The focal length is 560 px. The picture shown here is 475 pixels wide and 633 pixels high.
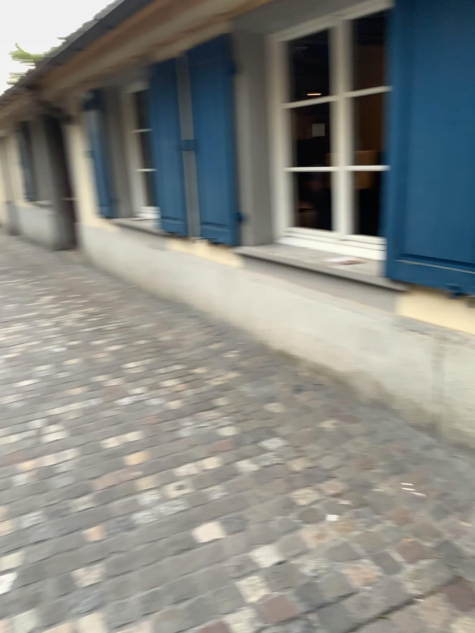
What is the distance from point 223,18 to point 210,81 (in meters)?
0.41

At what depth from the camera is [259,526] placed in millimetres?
2008

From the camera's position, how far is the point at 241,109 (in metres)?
3.36

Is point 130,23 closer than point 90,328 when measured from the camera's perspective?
Yes

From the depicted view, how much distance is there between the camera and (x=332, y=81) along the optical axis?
2.94m

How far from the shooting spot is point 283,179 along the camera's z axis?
3508mm

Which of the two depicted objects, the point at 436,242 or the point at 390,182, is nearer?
the point at 436,242

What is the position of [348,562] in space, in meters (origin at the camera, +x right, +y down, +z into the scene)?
(0.36, 0.80, 1.82)

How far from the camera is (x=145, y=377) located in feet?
11.0

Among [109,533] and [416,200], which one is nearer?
[109,533]

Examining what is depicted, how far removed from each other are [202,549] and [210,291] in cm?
238

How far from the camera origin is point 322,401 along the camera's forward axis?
286 cm

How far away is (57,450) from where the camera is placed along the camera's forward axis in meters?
2.60

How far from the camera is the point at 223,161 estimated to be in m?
3.57

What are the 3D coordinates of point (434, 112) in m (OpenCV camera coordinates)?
(0.74, -0.77, 2.08)

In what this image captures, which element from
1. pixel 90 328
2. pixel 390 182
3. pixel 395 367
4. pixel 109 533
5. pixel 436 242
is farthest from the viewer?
pixel 90 328

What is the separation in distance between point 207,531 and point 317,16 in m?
2.56

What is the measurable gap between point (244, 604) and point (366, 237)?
195 cm

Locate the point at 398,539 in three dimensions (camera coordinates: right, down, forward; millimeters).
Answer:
(552, 765, 1908)

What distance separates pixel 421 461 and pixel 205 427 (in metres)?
1.01

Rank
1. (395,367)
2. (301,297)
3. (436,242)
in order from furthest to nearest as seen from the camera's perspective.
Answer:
(301,297) → (395,367) → (436,242)

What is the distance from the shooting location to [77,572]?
1849 millimetres

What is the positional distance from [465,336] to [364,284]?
24.3 inches
